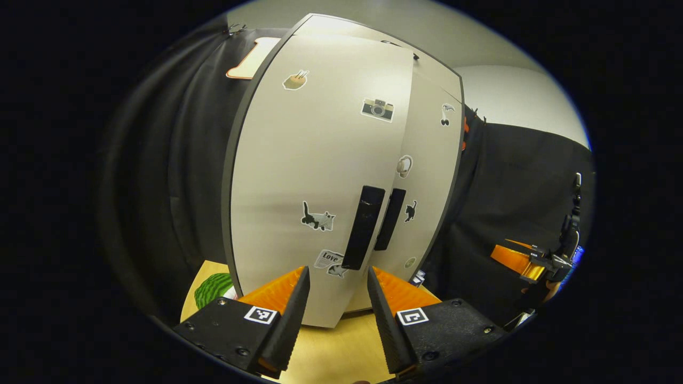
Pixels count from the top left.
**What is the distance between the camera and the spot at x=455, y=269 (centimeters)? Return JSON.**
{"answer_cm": 75.0}

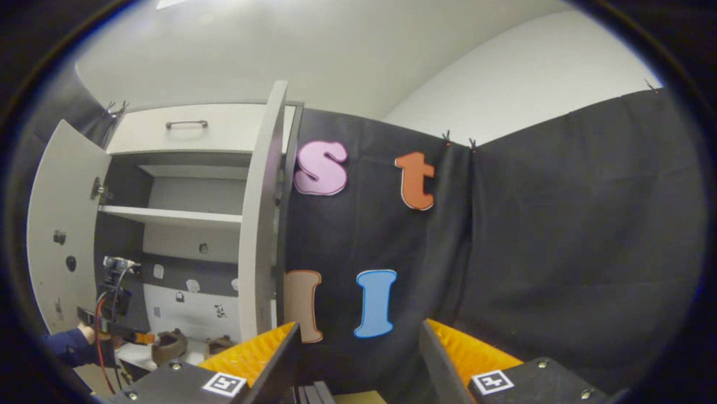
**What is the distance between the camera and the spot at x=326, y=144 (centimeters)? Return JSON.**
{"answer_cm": 81.6}

